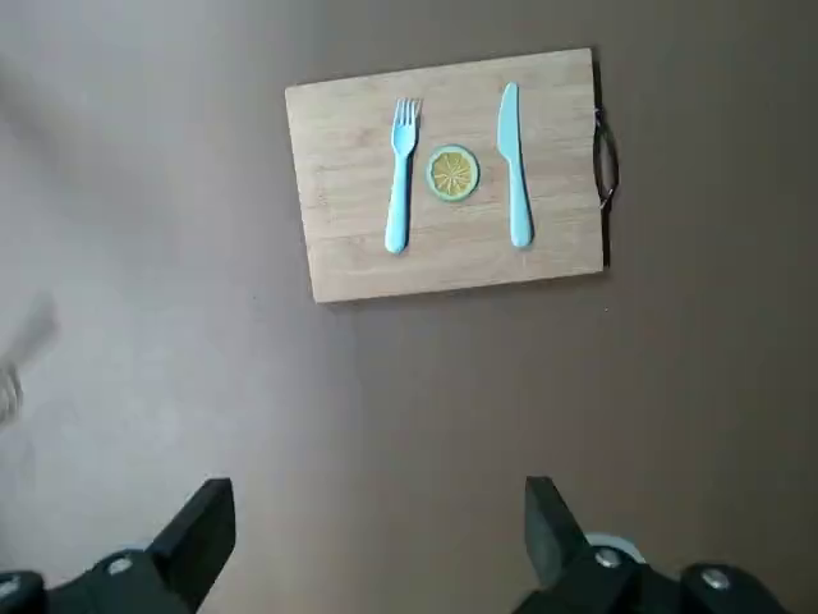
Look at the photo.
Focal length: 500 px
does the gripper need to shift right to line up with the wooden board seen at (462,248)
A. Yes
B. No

A

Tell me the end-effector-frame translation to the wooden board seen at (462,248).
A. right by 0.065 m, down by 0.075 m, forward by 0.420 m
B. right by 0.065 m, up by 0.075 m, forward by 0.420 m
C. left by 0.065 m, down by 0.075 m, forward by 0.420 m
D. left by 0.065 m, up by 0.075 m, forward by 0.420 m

B

